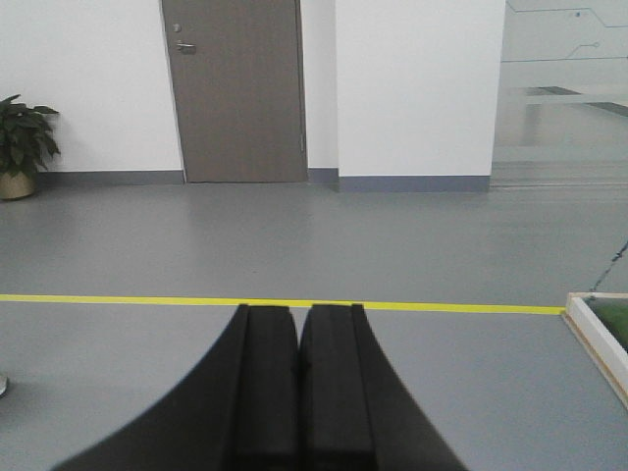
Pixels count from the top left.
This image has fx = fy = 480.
sensor-to-point at (30, 142) distance ... 3.49m
distance camera to the point at (575, 56) ... 2.94m
depth to the point at (264, 101) ... 3.37m
estimated 3D distance, the point at (262, 395) to the point at (413, 88) ... 3.09m
farther from viewpoint the point at (262, 395) vs the point at (413, 88) ... the point at (413, 88)
estimated depth of the point at (408, 401) ... 0.09m
